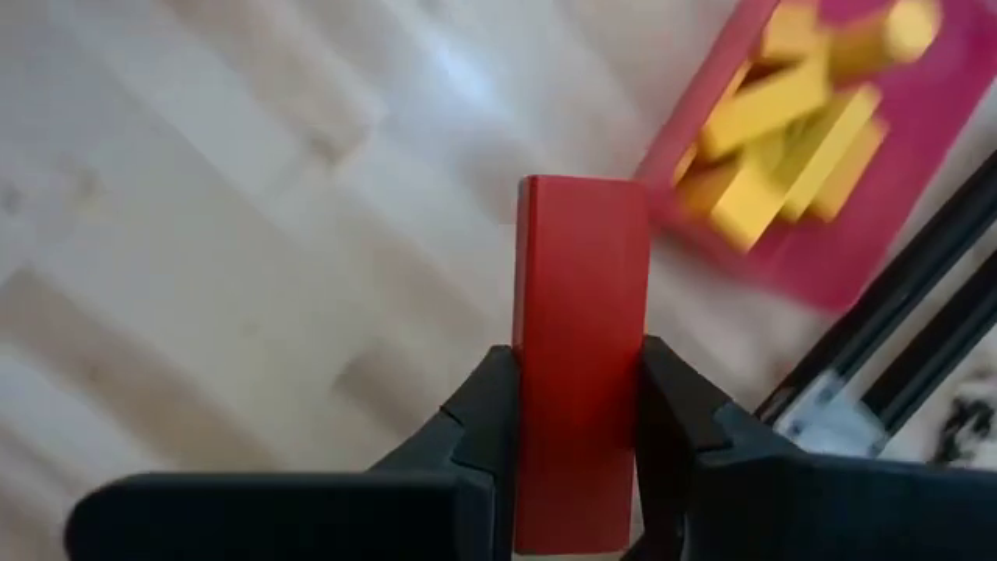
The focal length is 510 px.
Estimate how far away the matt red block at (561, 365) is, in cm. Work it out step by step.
Actual size ≈ 2.2 cm
Endpoints: (520, 363), (635, 369)
Apparent size = √((635 - 520)² + (369 - 363)²) = 115 px
Depth = focal length × actual size / apparent size = 510 × 2.2 / 115 = 9.8 cm
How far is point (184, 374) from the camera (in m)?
0.268
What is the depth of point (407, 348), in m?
0.289
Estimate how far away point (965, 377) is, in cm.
36.2
